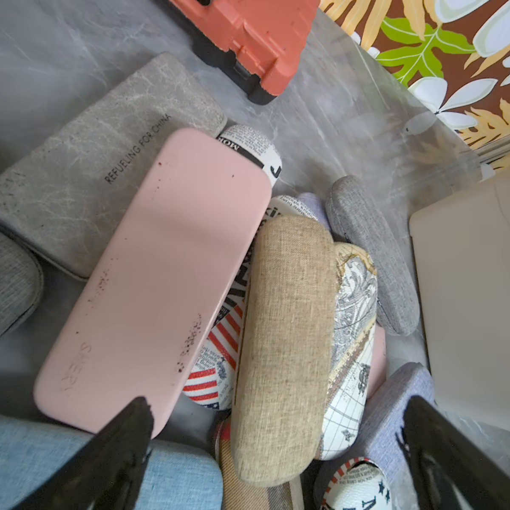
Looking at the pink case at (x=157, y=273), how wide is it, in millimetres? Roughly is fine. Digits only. 68
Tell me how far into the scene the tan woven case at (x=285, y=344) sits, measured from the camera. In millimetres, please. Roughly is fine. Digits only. 173
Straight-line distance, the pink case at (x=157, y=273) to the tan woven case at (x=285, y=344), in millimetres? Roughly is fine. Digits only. 84
